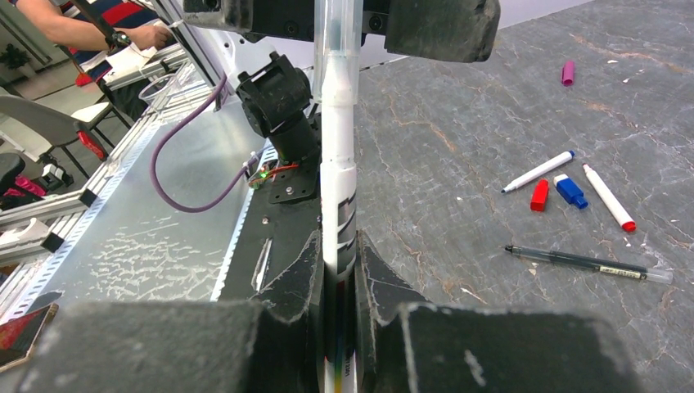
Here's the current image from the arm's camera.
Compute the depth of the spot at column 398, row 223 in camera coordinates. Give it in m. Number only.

0.394

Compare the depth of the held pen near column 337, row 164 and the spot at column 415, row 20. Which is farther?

spot at column 415, row 20

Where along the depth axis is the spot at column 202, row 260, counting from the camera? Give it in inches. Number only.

18.1

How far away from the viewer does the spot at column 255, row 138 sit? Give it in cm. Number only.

63.7

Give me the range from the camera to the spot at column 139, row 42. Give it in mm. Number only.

1213

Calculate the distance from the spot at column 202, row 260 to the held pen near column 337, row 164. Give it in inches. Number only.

16.5

